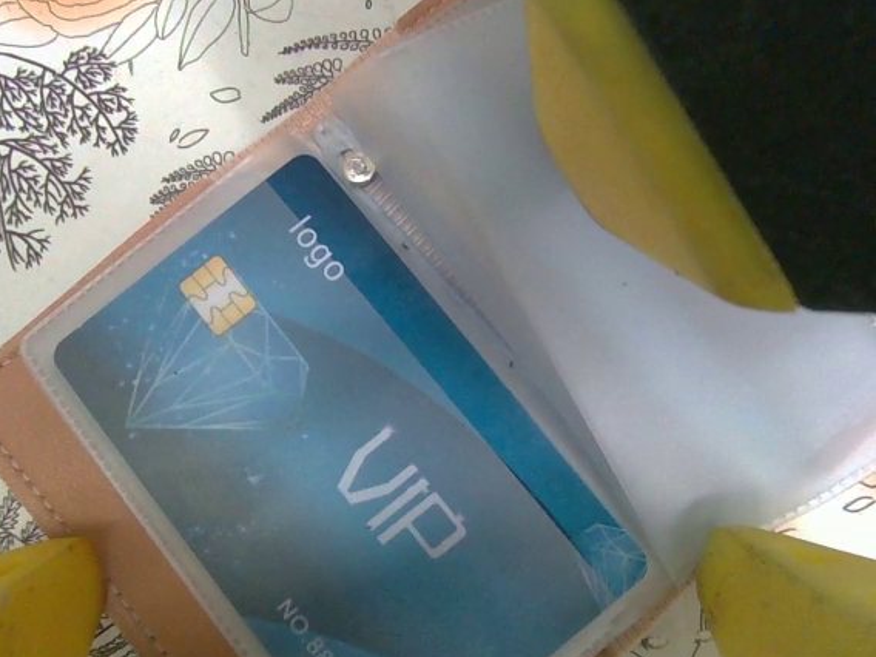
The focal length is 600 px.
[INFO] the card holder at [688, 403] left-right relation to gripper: Right
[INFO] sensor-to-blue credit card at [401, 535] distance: 9.2 cm
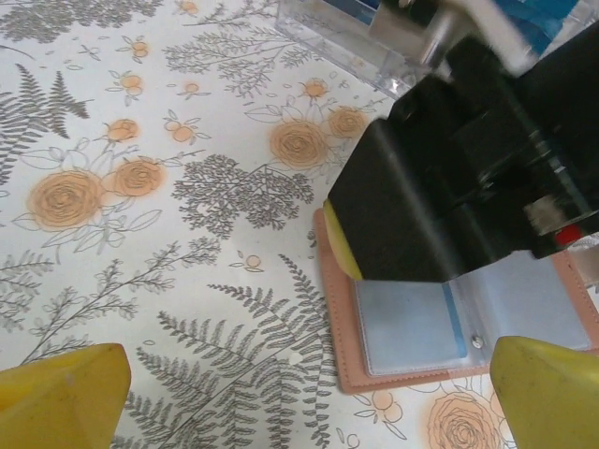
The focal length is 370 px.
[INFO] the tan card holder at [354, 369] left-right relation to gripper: Right
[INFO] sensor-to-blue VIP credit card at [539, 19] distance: 24.5 cm
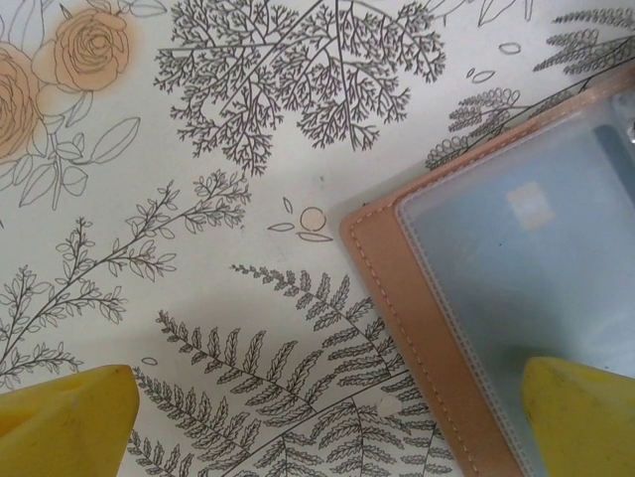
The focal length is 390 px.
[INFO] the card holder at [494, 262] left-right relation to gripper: Right
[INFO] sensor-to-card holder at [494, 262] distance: 10.6 cm
